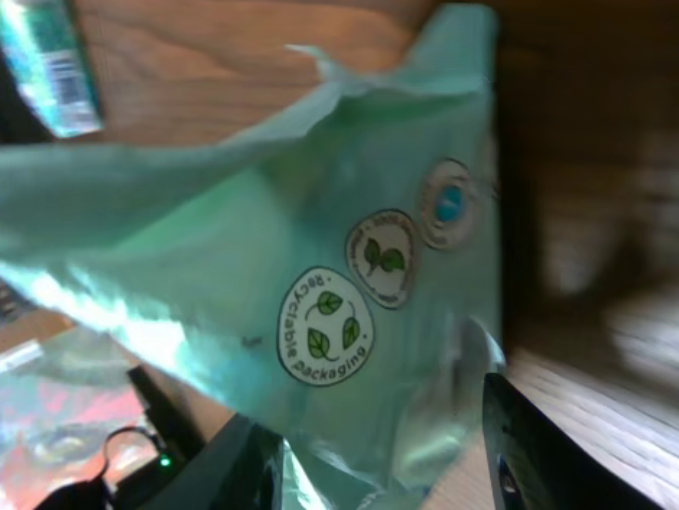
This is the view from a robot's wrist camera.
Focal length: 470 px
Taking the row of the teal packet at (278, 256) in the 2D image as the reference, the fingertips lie below it.
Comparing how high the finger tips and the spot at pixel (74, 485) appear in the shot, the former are higher.
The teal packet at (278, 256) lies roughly 4.6 cm from the fingertips.
